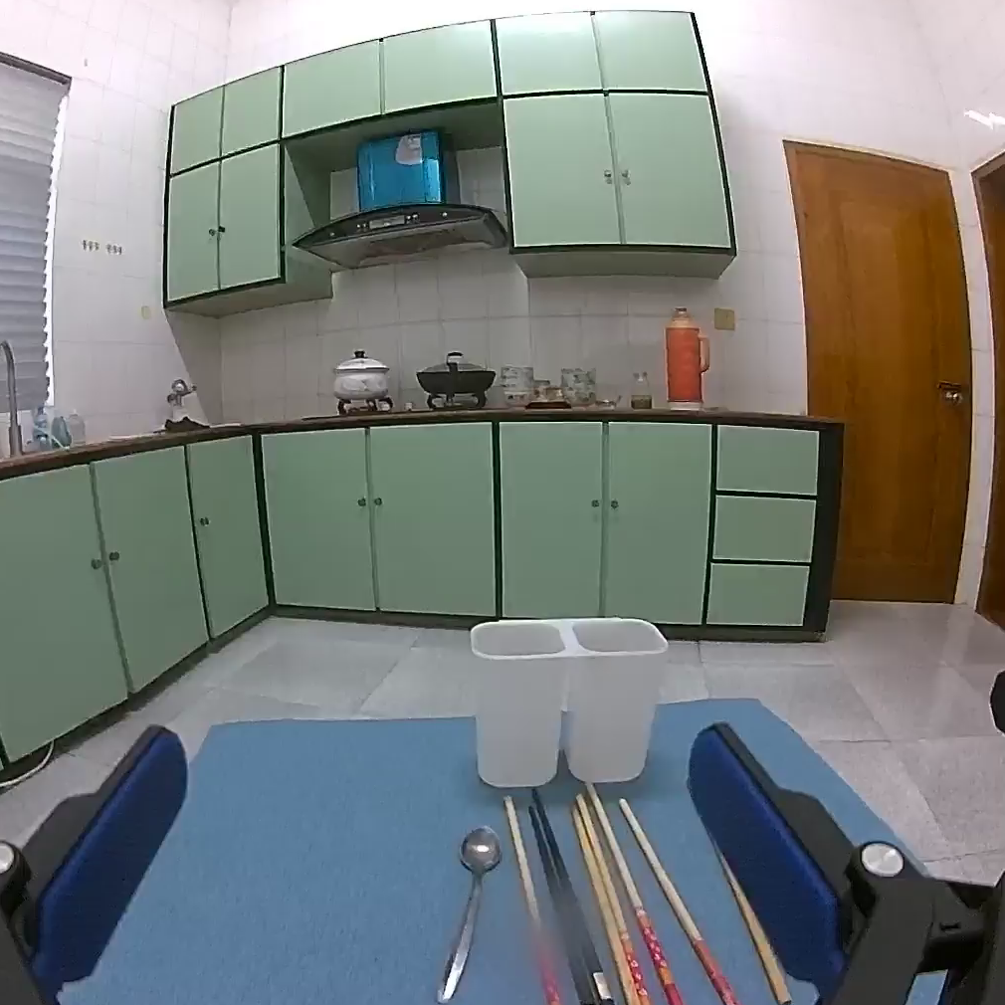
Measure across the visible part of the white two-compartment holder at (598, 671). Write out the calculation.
Physical size ≈ 14.1 cm
Opposite edges: (477, 705), (657, 696)
Apparent size = √((657 − 477)² + (705 − 696)²) = 180 px
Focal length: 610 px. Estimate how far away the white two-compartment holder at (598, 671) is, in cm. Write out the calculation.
Distance from the camera = focal length × physical size ÷ apparent size = 610 × 14.1 ÷ 180 = 47.8 cm
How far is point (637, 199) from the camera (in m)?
1.756
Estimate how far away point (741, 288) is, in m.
2.117
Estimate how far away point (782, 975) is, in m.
0.251
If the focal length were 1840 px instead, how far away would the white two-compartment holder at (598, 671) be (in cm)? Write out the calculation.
Distance from the camera = focal length × physical size ÷ apparent size = 1840 × 14.1 ÷ 180 = 144.1 cm
